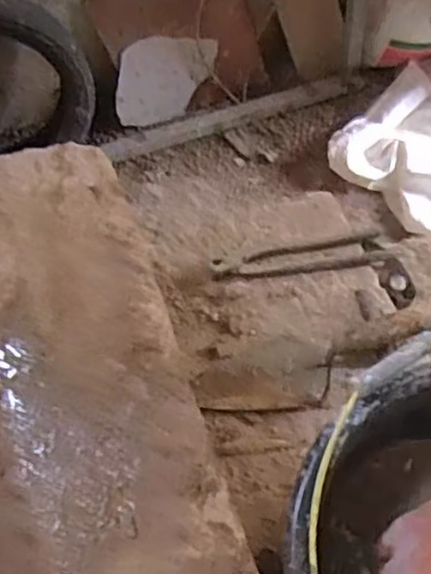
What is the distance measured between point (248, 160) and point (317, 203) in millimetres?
930

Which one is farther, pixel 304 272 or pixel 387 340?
pixel 304 272

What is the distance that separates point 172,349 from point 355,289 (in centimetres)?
35.1

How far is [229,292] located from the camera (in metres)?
0.812

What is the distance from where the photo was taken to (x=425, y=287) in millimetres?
1061

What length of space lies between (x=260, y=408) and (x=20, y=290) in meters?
0.314

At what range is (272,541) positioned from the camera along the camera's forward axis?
68.7 cm

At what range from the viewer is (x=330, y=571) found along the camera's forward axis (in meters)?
0.631

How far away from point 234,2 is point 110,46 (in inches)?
12.28

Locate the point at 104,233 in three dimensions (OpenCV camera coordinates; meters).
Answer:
(-0.087, -0.043, 0.550)

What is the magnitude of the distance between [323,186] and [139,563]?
1371 millimetres

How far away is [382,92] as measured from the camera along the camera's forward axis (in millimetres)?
1743

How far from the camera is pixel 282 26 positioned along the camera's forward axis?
5.540ft

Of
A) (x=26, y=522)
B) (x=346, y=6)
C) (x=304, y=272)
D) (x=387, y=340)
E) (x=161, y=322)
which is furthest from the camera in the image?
(x=346, y=6)

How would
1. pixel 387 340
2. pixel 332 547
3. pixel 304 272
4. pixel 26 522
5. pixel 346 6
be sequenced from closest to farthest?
pixel 26 522 → pixel 332 547 → pixel 387 340 → pixel 304 272 → pixel 346 6

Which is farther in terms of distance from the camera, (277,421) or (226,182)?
(226,182)

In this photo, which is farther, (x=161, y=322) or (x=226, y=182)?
(x=226, y=182)

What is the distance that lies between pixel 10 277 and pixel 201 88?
1.320 meters

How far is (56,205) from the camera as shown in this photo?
556 mm

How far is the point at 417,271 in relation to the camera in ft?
3.520

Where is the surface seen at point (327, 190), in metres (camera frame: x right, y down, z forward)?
(0.284, -0.243, 1.704)

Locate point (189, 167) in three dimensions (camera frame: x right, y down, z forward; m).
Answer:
(-0.064, -0.307, 1.761)

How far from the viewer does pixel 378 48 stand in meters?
1.738
